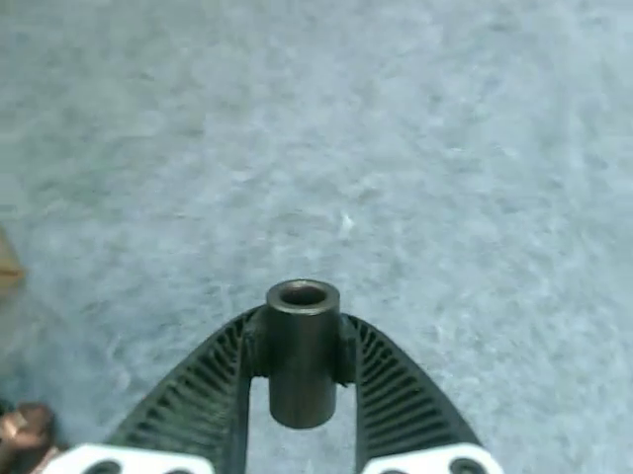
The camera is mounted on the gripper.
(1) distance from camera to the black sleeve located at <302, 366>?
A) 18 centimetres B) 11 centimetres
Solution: B
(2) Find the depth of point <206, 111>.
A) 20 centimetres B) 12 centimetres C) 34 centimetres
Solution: A
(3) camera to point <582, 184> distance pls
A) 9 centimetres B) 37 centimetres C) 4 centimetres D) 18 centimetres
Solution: D
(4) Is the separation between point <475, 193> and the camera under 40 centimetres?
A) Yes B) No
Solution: A
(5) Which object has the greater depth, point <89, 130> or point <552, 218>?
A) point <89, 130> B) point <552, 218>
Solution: A
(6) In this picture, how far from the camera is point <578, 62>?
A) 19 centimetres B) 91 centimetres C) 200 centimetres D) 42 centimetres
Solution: A
